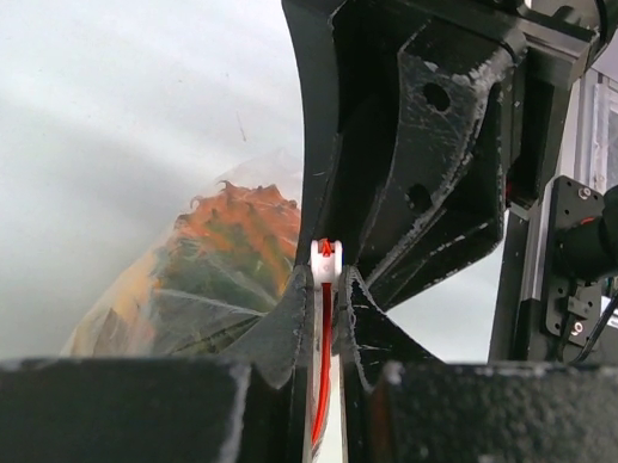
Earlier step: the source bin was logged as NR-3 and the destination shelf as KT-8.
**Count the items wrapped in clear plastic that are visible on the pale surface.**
There is one item wrapped in clear plastic.

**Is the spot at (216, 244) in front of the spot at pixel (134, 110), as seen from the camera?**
Yes.

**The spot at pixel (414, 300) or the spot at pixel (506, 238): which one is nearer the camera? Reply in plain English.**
Of the spot at pixel (414, 300) and the spot at pixel (506, 238), the camera is closer to the spot at pixel (414, 300).

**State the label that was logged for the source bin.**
The source bin was logged as NR-3.

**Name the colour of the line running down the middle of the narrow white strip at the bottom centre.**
The line is red.

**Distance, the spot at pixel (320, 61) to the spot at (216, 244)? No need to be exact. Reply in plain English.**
The estimated distance from the spot at (216, 244) to the spot at pixel (320, 61) is 26cm.

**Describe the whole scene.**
A dark gripper reaches in from the bottom of the view, with a narrow strip at its centre. Behind it, an orange and green item with a spiky-looking pattern sits in clear plastic on a pale surface. A large black mechanical part with worn edges fills the upper right, with more black hardware and cables at the right edge.

